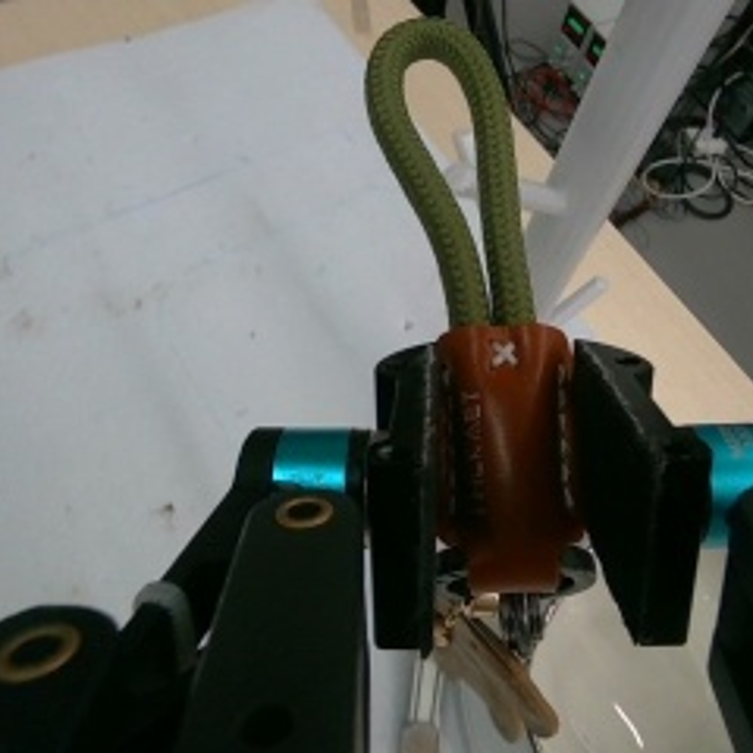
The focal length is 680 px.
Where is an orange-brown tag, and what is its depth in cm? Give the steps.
Pixel: (506, 516)
Edges: (500, 329), (512, 592)
Size in the image = sqrt((512 - 500)^2 + (592 - 329)^2) = 263 px
Actual size: about 3.6 cm
Depth = focal length * actual size / size in the image = 680 * 3.6 / 263 = 9.3 cm
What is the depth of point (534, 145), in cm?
48.8
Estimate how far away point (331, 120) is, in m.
0.44
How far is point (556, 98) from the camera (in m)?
1.42
